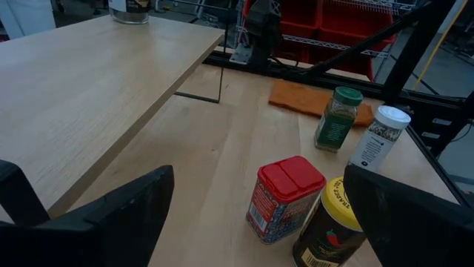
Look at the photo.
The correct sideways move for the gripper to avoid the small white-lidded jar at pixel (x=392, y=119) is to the left.
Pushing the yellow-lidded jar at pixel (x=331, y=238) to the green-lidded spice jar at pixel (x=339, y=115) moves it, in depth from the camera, farther
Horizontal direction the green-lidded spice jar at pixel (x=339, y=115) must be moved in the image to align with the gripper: left.
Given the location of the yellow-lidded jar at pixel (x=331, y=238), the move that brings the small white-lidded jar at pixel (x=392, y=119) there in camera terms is 5.2 inches to the left, 4.3 inches down and 4.9 inches back.
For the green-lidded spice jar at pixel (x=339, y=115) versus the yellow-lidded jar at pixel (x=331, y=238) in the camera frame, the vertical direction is up.
